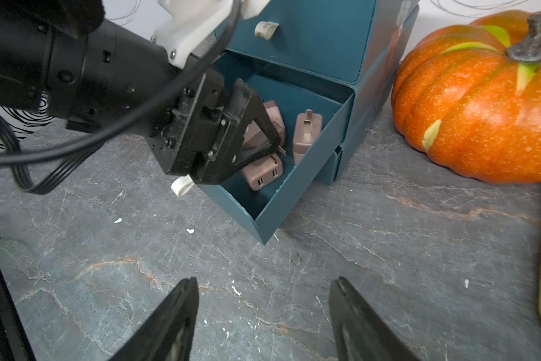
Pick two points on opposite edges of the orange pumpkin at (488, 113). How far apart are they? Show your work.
Physical size ≈ 20.4 cm
Opposite edges: (488, 16), (488, 181)
Apparent size = 181 - 16 = 165 px
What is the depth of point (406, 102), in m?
0.287
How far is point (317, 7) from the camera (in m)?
0.179
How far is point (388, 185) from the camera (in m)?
0.306
